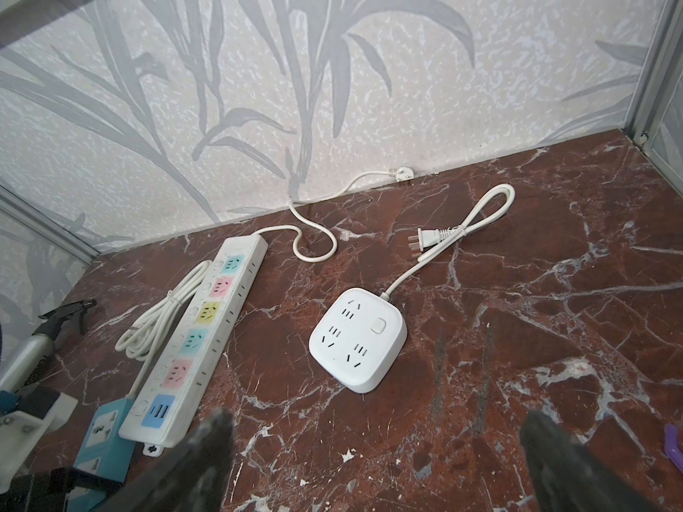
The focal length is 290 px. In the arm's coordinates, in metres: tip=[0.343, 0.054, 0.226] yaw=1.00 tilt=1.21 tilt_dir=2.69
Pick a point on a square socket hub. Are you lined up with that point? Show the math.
Square socket hub: pixel (358, 339)
Going straight down, the gripper lands at: (451, 488)
Offset right in the picture: about -0.076 m
Offset up in the picture: about 0.127 m
Picture right, in the arm's axes = (cos(yaw), sin(yaw)) = (cos(1.00), sin(1.00)) = (0.540, 0.841)
Picture up, in the arm's axes = (-sin(yaw), cos(yaw)) = (-0.841, 0.540)
Move = offset right * picture right + offset up * picture up = -0.076 * (0.540, 0.841) + 0.127 * (-0.841, 0.540) = (-0.148, 0.005) m
New position = tip + move = (0.343, 0.054) + (-0.148, 0.005) = (0.195, 0.059) m
Length of the move = sqrt((-0.148)^2 + 0.005^2) = 0.148 m
Lined up (within 0.02 m)? 0.148 >= 0.02, so no
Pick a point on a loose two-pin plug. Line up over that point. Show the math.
Loose two-pin plug: pixel (424, 241)
Going straight down, the gripper lands at: (451, 488)
Offset right in the picture: about 0.014 m (measured parallel to the ground, though from here the point appears left of the landing spot)
Offset up in the picture: about 0.260 m
Picture right, in the arm's axes = (cos(yaw), sin(yaw)) = (cos(1.00), sin(1.00)) = (0.540, 0.841)
Picture up, in the arm's axes = (-sin(yaw), cos(yaw)) = (-0.841, 0.540)
Move = offset right * picture right + offset up * picture up = 0.014 * (0.540, 0.841) + 0.260 * (-0.841, 0.540) = (-0.211, 0.152) m
New position = tip + move = (0.343, 0.054) + (-0.211, 0.152) = (0.132, 0.206) m
Length of the move = sqrt((-0.211)^2 + 0.152^2) = 0.260 m
Lined up before the move (within 0.02 m)? 0.260 >= 0.02, so no
